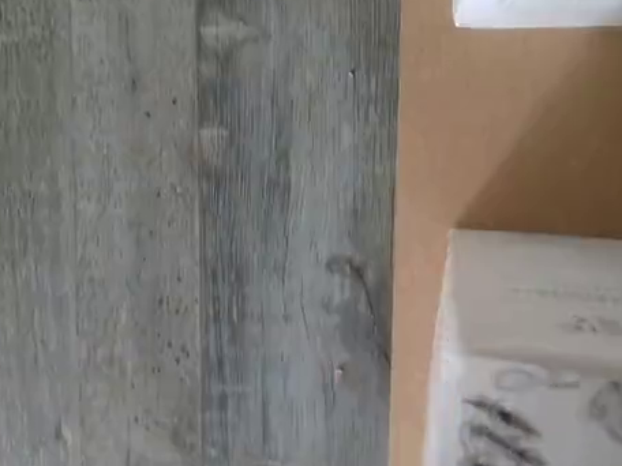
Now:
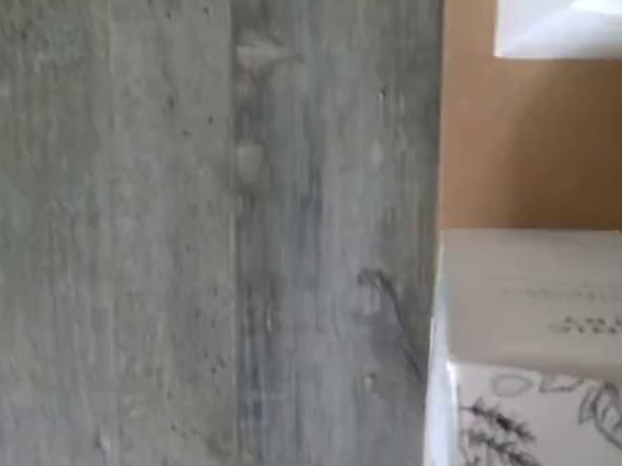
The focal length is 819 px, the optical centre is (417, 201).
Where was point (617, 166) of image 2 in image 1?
[584, 140]
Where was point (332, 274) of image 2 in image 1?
[300, 261]
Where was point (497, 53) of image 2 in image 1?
[456, 22]
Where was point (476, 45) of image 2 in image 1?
[434, 15]
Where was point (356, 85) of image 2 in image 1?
[324, 64]
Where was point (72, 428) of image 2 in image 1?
[34, 418]
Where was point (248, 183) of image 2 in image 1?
[214, 166]
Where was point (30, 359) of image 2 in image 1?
out of view
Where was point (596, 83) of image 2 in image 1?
[562, 52]
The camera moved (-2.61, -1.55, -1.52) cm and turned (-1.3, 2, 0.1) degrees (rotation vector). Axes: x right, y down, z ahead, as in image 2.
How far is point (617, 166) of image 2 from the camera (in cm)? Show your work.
Same point in image 1: (584, 140)
Lens distortion: small
Without the rotation = (584, 140) rotated by (1.3, -2, -0.1) degrees = (555, 121)
Parallax in x = 555 − 617 = -62 px
Pixels from centre = 555 − 417 = 138 px
Depth = (focal length × move right − pixels from centre × move ahead) / parallax = (819 × (-2.61) − 138 × (-1.52)) / (-62) = (-2137.59 − (-209.76)) / (-62) = -1927.83 / (-62) = 31.1 cm
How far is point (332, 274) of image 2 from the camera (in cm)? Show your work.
Same point in image 1: (300, 261)
Lens distortion: small
Without the rotation = (300, 261) rotated by (1.3, -2, -0.1) degrees = (271, 243)
Parallax in x = 271 − 332 = -61 px
Pixels from centre = 271 − 417 = -146 px
Depth = (focal length × move right − pixels from centre × move ahead) / parallax = (819 × (-2.61) − (-146) × (-1.52)) / (-61) = (-2137.59 − 221.92) / (-61) = -2359.51 / (-61) = 38.7 cm
